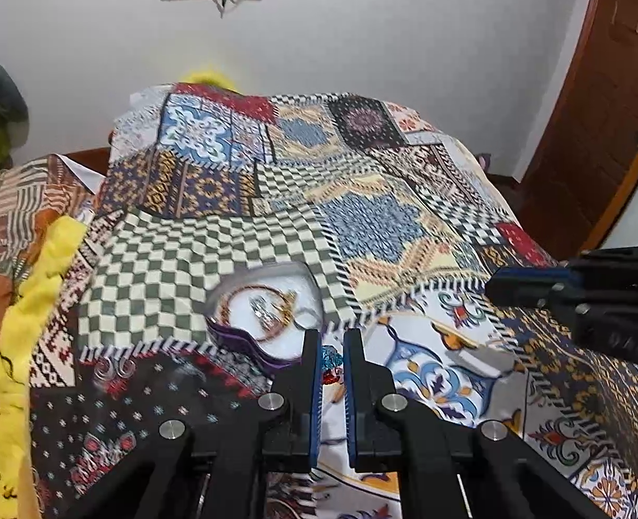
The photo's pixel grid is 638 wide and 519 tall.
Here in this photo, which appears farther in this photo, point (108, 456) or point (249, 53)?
point (249, 53)

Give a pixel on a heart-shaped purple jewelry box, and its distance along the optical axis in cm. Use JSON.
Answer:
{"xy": [264, 318], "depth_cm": 24.9}

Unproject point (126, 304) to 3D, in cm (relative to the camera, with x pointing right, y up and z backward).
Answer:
(-17.2, -4.0, -24.9)

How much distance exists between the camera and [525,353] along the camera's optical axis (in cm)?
22.3

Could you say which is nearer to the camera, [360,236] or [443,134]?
[360,236]

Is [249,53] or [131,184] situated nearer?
[131,184]

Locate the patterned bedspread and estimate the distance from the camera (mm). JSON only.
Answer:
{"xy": [386, 214], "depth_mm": 391}

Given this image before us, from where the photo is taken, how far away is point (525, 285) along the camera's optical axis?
15.1 centimetres

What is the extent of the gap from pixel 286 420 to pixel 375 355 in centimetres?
17.1

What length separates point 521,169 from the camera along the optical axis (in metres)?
1.90

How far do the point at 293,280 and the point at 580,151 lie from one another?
2.02 meters

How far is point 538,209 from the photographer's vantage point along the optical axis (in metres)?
1.74

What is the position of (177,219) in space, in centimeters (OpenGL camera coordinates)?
(-17.7, 5.0, -37.3)

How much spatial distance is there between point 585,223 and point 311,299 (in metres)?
1.89

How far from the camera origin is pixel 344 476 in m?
0.16

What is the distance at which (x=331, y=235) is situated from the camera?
350 millimetres

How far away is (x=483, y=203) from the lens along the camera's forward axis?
0.56 metres

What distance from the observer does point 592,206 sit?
1.30 metres

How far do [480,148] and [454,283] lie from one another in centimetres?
186.2

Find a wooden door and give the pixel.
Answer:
[612,94]
